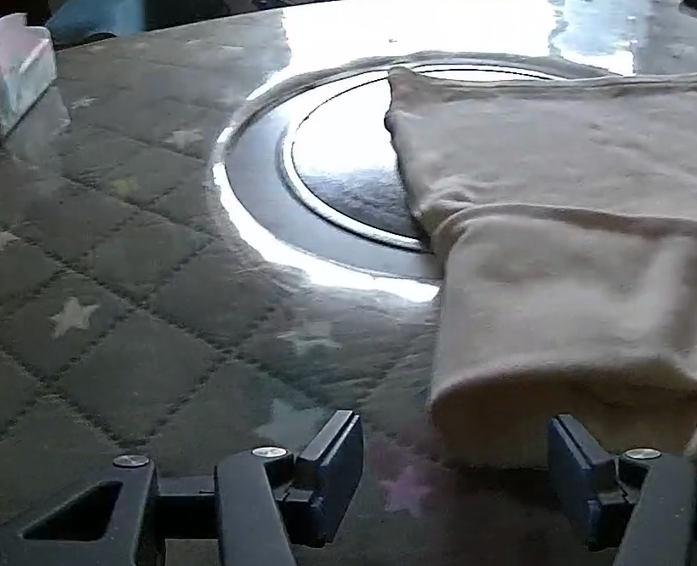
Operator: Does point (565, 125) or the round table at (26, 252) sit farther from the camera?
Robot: point (565, 125)
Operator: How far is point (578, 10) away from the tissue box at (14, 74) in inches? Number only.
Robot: 20.5
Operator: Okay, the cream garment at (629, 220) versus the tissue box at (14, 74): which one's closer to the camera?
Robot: cream garment
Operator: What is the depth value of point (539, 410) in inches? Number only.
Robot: 7.0
